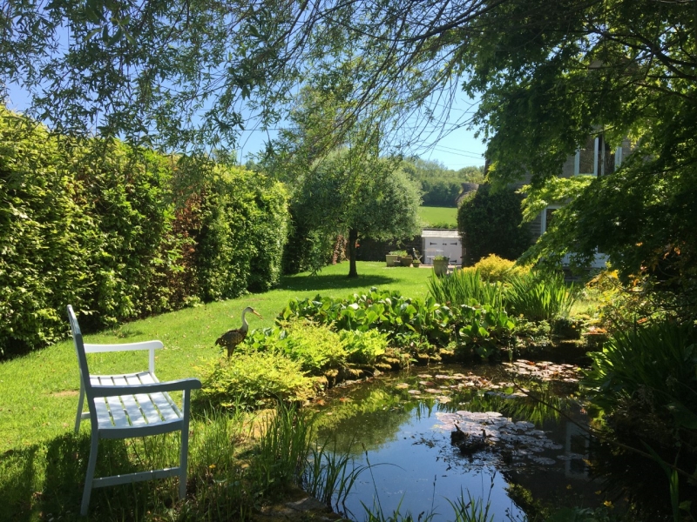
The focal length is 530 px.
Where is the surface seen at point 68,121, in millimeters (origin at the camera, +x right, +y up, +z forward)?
(-1606, 802, 3045)

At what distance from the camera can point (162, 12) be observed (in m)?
3.06

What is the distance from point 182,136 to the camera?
3.35m

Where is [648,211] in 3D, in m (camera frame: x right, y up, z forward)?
(2.31, 0.38, 4.09)

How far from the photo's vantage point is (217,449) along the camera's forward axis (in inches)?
132

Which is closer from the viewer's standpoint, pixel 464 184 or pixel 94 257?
pixel 94 257

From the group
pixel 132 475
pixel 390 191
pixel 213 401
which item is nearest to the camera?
pixel 132 475

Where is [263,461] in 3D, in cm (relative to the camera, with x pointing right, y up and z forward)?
(-52, -124, 328)

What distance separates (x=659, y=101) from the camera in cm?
466

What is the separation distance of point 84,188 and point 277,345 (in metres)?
3.76

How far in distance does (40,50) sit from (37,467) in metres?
2.58

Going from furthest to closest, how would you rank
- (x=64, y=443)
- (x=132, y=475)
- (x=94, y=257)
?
(x=94, y=257) > (x=64, y=443) > (x=132, y=475)

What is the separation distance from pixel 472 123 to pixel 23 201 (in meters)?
5.11

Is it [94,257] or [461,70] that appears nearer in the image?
[461,70]

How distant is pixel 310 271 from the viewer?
17781 millimetres

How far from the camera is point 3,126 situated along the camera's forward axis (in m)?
5.42

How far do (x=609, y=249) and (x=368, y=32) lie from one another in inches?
99.1

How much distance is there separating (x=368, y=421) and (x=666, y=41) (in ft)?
14.2

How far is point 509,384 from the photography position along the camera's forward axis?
20.2 ft

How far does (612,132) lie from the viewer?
16.8ft

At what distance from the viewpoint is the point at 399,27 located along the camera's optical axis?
13.4 ft

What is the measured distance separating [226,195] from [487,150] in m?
2.19
